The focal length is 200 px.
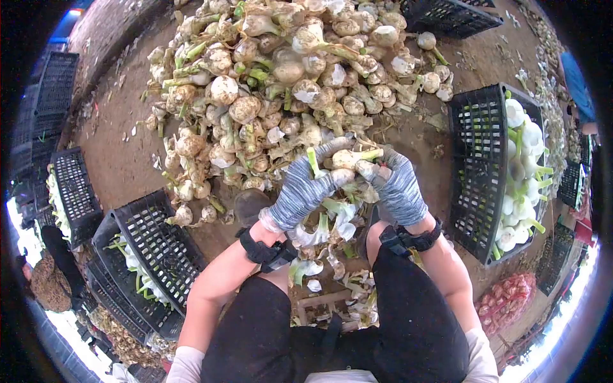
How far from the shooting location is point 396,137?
46.4 cm

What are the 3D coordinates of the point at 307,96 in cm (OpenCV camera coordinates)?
(0.2, -16.9, 30.8)

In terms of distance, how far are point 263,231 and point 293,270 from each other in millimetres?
266

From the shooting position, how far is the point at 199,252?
554 millimetres

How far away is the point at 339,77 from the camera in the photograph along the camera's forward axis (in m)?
0.329

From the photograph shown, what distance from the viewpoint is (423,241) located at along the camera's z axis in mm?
260

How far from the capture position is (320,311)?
2.001 ft

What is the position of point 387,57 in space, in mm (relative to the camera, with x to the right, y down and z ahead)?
(175, -294, 319)

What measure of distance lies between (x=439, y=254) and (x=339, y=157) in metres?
0.229

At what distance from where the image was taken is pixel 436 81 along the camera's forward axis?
1.173 feet

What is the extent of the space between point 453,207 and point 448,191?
0.171 ft

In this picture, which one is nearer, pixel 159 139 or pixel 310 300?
pixel 159 139

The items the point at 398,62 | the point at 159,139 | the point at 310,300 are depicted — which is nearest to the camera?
the point at 398,62

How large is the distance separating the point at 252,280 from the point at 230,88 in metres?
0.344

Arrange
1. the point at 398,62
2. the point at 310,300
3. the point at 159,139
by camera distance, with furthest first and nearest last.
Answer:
the point at 310,300, the point at 159,139, the point at 398,62

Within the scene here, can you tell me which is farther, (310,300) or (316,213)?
(310,300)

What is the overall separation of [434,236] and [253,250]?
0.280 m

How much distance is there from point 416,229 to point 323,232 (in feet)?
0.916

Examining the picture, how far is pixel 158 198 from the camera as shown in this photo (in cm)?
48.6

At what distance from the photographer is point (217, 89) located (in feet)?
0.861

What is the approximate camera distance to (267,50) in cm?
28.2

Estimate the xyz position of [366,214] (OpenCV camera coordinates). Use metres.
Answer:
(0.166, 0.054, 0.514)
